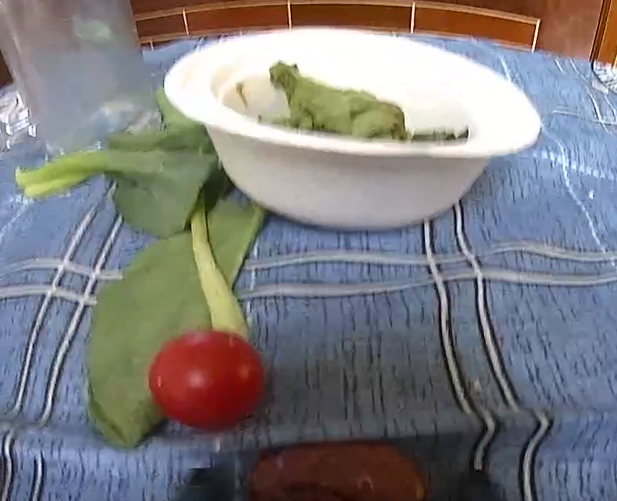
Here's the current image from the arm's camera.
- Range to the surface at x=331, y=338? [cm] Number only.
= 14.8
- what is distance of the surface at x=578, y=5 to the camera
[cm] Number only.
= 56.5
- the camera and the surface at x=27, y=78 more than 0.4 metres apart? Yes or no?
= no
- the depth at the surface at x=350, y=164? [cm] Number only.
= 14.4
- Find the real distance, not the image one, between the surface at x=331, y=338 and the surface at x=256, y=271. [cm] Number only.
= 4.3
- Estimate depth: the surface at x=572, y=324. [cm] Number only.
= 14.6
